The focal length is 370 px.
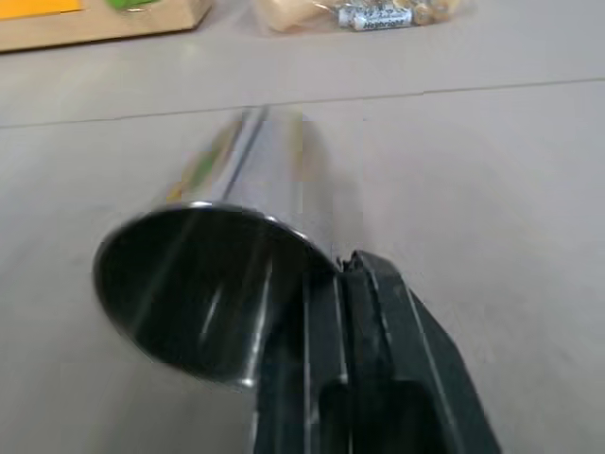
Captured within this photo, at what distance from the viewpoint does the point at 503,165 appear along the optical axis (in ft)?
0.542

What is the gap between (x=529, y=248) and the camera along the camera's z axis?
0.131m

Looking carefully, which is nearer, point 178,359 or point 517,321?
point 178,359

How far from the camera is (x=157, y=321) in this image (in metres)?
0.088

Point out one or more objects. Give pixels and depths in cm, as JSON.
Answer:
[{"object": "cup", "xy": [228, 189], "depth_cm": 7.6}]

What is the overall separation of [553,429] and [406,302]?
6.2cm

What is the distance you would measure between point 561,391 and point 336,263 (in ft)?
0.244

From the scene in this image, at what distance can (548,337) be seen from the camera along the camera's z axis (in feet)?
0.351

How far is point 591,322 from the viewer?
109 mm

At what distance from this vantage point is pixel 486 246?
0.134 m

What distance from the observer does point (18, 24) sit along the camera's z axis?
0.346m

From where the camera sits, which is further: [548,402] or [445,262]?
[445,262]

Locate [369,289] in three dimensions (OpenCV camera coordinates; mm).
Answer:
(13, 12, 68)

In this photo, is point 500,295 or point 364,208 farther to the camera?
point 364,208

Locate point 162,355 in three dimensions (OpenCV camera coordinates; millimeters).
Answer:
(-31, 29, 84)

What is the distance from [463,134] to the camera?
18.6 centimetres

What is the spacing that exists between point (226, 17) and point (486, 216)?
14.02 inches

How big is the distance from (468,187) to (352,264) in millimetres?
102
